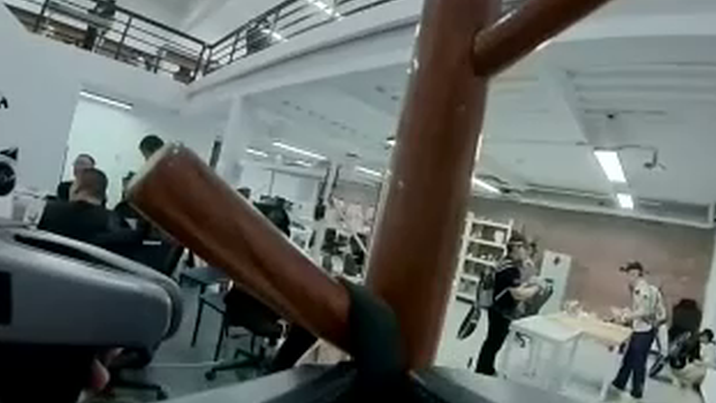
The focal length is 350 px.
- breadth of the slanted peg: 0.7 inches
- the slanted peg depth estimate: 3.4 inches
